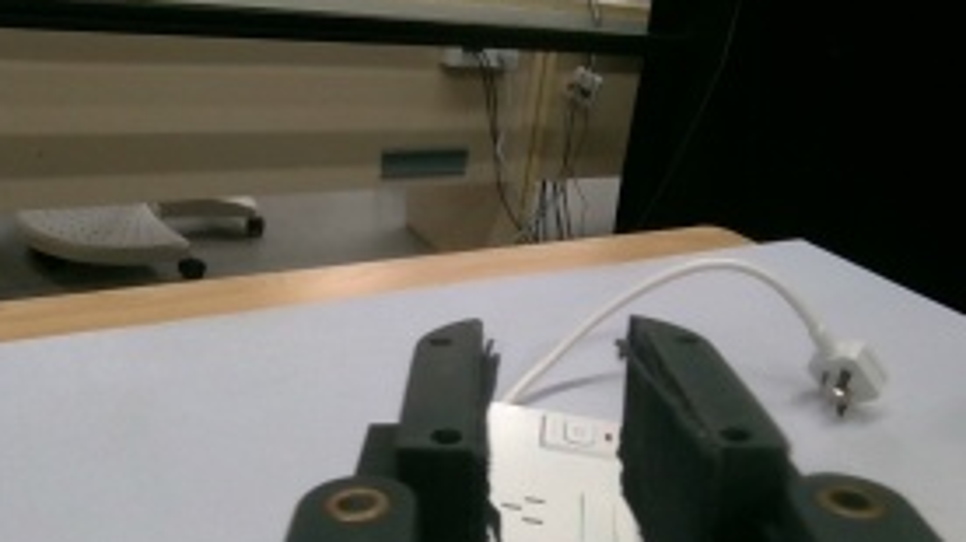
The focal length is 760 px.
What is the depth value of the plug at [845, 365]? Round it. 44cm
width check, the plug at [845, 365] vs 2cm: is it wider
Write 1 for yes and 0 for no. 1
